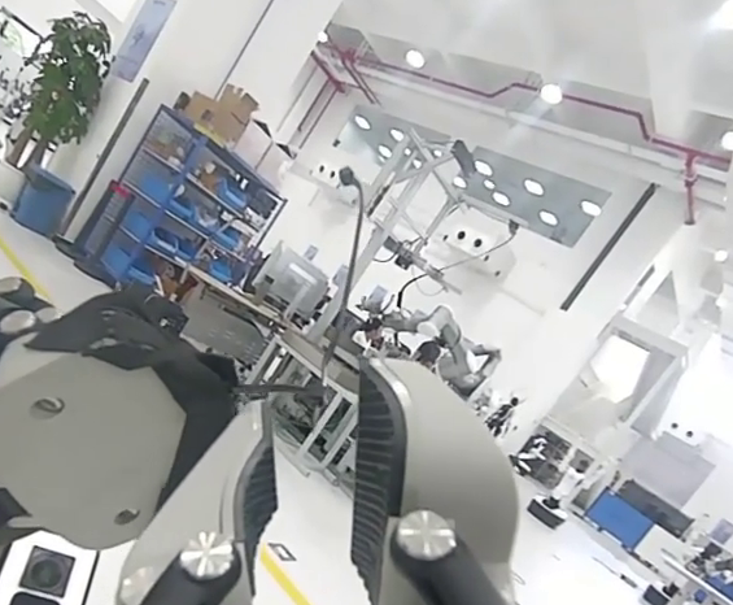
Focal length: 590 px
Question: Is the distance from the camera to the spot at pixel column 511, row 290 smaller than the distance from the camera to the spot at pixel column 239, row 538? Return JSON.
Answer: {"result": false}

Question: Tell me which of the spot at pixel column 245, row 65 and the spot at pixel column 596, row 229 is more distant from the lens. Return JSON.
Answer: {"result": "spot at pixel column 596, row 229"}

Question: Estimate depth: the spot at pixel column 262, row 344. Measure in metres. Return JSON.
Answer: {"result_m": 4.58}

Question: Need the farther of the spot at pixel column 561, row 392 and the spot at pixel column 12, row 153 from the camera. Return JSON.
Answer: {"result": "spot at pixel column 561, row 392"}

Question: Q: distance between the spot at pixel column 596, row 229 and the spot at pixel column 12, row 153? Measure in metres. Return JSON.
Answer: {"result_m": 5.93}

